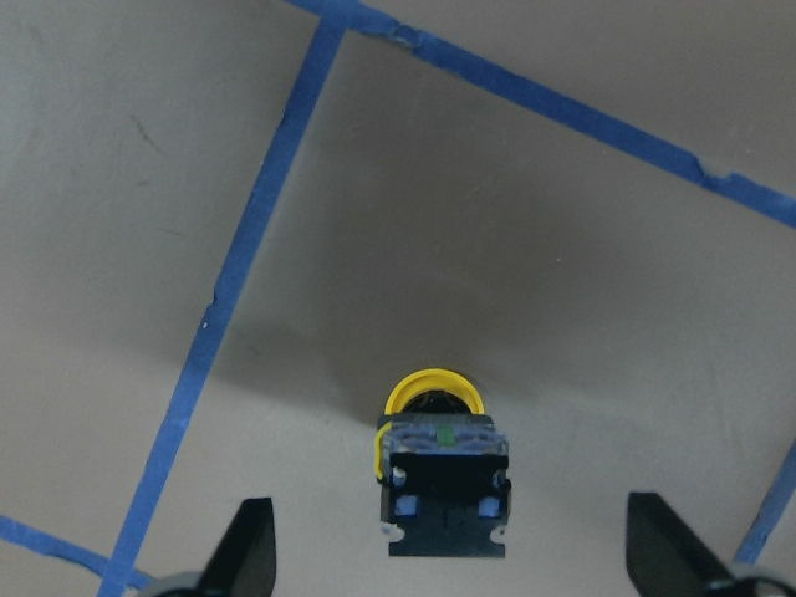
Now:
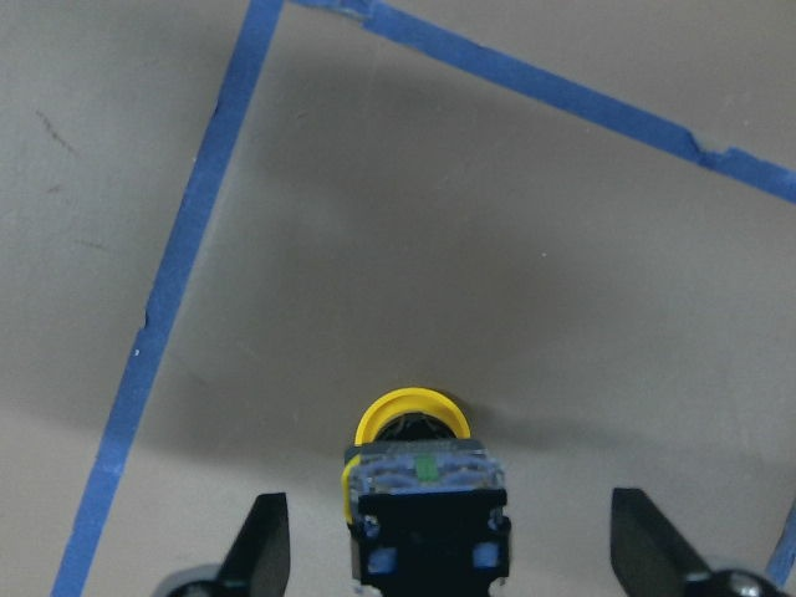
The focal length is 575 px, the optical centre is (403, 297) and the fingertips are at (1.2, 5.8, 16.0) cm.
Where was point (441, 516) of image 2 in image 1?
[454, 475]
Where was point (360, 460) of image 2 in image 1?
[390, 426]
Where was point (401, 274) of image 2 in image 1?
[432, 270]
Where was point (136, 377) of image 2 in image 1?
[203, 346]
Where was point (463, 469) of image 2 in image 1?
[475, 438]
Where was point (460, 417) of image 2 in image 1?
[476, 395]
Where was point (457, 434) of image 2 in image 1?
[472, 410]
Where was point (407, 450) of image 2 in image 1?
[429, 421]
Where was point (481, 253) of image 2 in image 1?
[503, 255]
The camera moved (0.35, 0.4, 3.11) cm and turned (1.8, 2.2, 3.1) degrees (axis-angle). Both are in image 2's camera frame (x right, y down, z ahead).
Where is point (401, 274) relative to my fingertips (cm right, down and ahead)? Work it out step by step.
In image 1: (432, 270)
Lens distortion: small
With the camera's turn undone = (432, 270) rotated by (-1.8, -2.2, -3.1) degrees = (409, 287)
Parallax in y = 287 - 274 = 13 px
Pixels from centre = 287 - 297 = -10 px
Depth = (focal length × move down - pixels from centre × move ahead) / parallax = (575 × 0.4 - (-10) × 3.11) / 13 = (230 - (-31.1)) / 13 = 261.1 / 13 = 20.1 cm
Right of the camera = (x - centre x) × depth / focal length = (401 - 403) × 20.1 / 575 = -0.1 cm
Down from the camera = (y - centre y) × depth / focal length = (274 - 297) × 20.1 / 575 = -0.8 cm
Offset = (right, down, depth) - fingertips = (-0.1, -0.8, 20.1) - (1.2, 5.8, 16.0) = (-1.3, -6.6, 4.1) cm
If I closed now, would that point be between the fingertips? no
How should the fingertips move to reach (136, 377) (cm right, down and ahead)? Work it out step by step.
In image 1: (203, 346)
Lens distortion: small
With the camera's turn undone = (203, 346) rotated by (-1.8, -2.2, -3.1) degrees = (181, 377)
Parallax in x = 181 - 136 = 45 px
Pixels from centre = 181 - 403 = -222 px
Depth = (focal length × move right - pixels from centre × move ahead) / parallax = (575 × 0.35 - (-222) × 3.11) / 45 = (201.25 - (-690.42)) / 45 = 891.67 / 45 = 19.8 cm
Right of the camera = (x - centre x) × depth / focal length = (136 - 403) × 19.8 / 575 = -9.2 cm
Down from the camera = (y - centre y) × depth / focal length = (377 - 297) × 19.8 / 575 = 2.8 cm
Offset = (right, down, depth) - fingertips = (-9.2, 2.8, 19.8) - (1.2, 5.8, 16.0) = (-10.4, -3.0, 3.8) cm
If I closed now, would that point be between the fingertips? no
